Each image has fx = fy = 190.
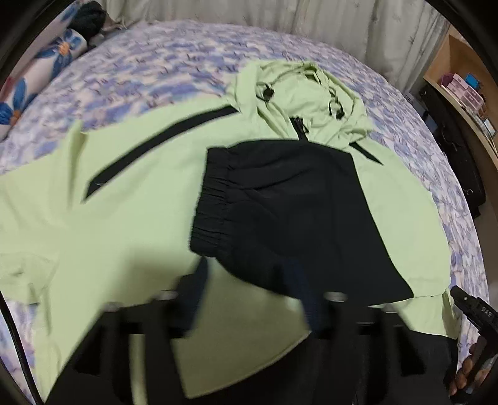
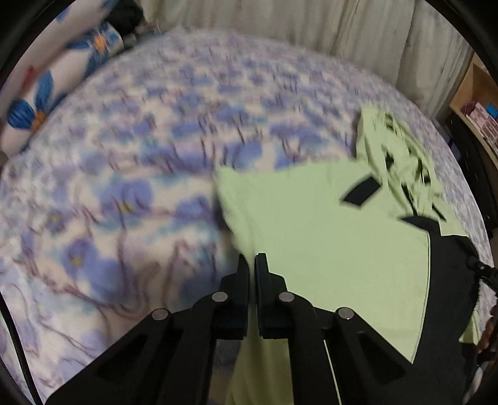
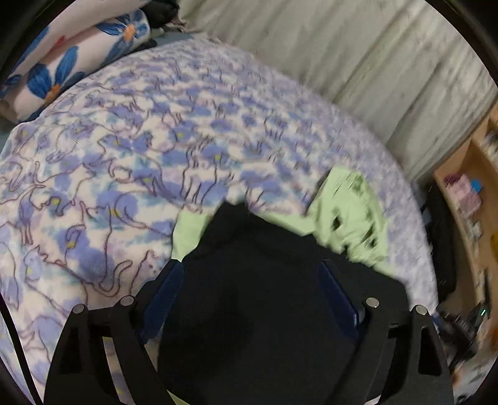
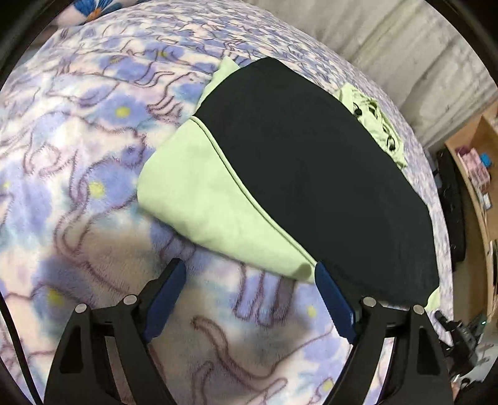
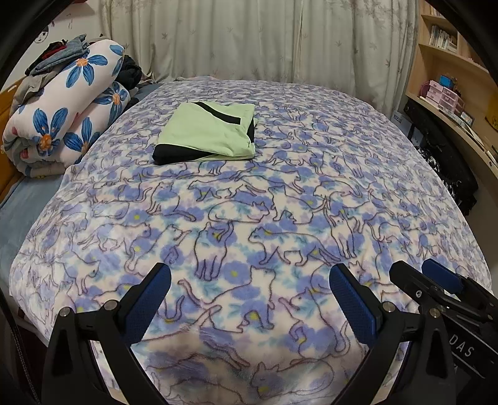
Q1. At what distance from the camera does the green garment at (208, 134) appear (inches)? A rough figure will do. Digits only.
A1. 20

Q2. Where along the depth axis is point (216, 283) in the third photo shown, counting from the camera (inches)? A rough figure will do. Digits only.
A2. 8

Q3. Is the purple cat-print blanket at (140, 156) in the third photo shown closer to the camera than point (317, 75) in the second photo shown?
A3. Yep

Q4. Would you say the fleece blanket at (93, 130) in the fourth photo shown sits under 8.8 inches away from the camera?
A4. Yep

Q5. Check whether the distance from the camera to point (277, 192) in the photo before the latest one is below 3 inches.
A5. Nope

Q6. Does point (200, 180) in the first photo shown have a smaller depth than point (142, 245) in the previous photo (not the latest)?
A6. Nope

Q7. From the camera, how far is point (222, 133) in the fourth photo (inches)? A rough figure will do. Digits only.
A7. 5

